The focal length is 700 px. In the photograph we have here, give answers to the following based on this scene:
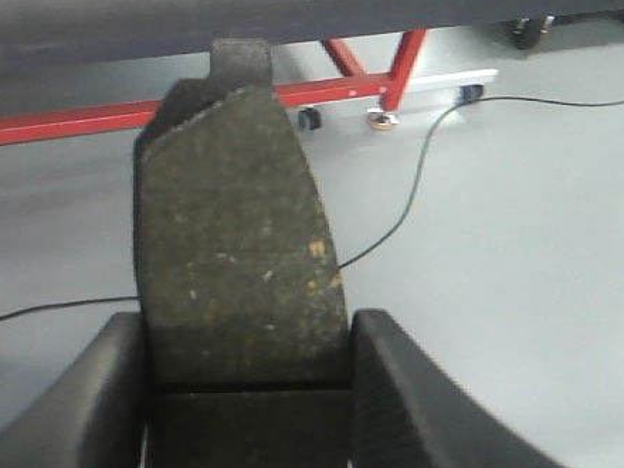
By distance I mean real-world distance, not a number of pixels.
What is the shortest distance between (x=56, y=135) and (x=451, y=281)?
36.35 inches

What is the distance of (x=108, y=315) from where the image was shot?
4.413ft

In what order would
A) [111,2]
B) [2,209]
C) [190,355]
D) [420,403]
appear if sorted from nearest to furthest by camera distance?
[420,403]
[190,355]
[111,2]
[2,209]

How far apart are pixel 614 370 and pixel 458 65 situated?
981 millimetres

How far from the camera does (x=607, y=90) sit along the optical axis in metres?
2.08

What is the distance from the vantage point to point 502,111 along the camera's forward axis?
6.389ft

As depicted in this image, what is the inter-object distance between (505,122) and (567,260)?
0.46m

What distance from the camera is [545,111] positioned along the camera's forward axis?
1.97 m

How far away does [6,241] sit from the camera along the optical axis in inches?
55.73

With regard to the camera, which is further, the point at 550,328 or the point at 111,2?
the point at 550,328

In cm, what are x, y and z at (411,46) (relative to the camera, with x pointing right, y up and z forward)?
(24.1, 45.6, 170.0)

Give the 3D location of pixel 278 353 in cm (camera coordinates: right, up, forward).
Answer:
(-0.6, -2.0, 11.9)

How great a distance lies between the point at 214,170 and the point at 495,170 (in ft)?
5.65

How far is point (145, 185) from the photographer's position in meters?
0.13

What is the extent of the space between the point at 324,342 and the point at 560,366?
4.734 ft

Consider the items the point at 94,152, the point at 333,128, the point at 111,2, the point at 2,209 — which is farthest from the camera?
the point at 333,128

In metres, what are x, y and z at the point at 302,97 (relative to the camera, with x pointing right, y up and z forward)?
(-0.024, 0.338, 1.713)

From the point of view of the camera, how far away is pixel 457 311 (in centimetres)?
148.9

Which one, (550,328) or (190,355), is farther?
(550,328)

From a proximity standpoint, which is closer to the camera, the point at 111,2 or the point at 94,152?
the point at 111,2

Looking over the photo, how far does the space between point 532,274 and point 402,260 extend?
28.7 cm

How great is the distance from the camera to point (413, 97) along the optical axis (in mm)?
1932

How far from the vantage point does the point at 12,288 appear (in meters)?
1.35
